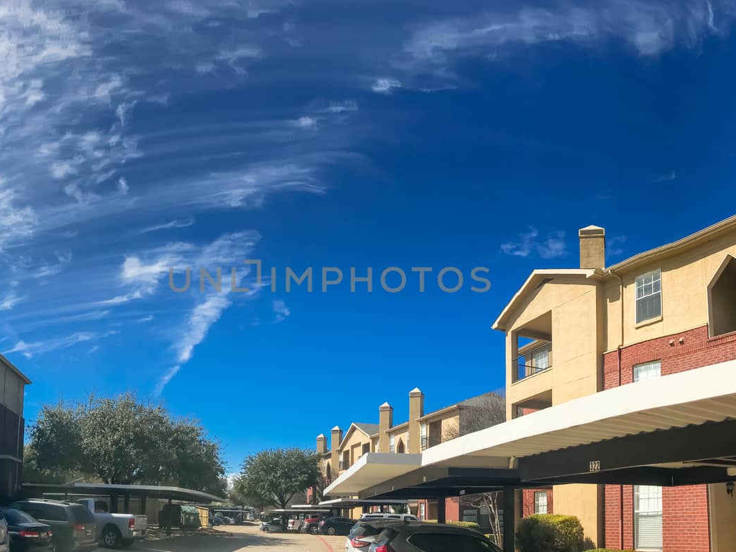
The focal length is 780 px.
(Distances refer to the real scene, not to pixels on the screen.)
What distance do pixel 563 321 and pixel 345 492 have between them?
1286cm

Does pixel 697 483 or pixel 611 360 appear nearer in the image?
pixel 697 483

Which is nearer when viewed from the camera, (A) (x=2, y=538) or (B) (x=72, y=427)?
(A) (x=2, y=538)

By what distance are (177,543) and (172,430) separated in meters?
11.3

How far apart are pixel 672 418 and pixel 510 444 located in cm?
361

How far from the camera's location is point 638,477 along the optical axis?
15313mm

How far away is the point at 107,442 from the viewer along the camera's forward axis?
41683 millimetres

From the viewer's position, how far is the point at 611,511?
23539 mm

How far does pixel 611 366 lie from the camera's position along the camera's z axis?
78.5 feet

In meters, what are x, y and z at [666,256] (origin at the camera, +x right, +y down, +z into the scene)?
(8.45, -0.57, 22.60)

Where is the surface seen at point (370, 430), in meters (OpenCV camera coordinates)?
(0.16, 15.09, 76.43)

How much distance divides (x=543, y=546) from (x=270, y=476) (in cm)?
5625

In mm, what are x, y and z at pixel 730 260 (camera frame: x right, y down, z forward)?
(9350, -408, 20696)

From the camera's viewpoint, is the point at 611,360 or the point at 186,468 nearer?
the point at 611,360

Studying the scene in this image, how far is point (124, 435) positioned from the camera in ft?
138

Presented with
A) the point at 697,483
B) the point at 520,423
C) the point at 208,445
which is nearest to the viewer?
the point at 520,423

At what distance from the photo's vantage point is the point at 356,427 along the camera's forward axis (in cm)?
7767

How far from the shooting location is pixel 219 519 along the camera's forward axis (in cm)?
7695

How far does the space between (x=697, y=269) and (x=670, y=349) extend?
2.31 metres

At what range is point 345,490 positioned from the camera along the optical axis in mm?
31308

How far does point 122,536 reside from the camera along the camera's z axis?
27.6 meters

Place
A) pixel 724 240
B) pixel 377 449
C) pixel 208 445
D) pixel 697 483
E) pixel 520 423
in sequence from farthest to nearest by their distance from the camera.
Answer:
pixel 377 449 → pixel 208 445 → pixel 724 240 → pixel 697 483 → pixel 520 423

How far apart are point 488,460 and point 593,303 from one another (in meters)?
10.0
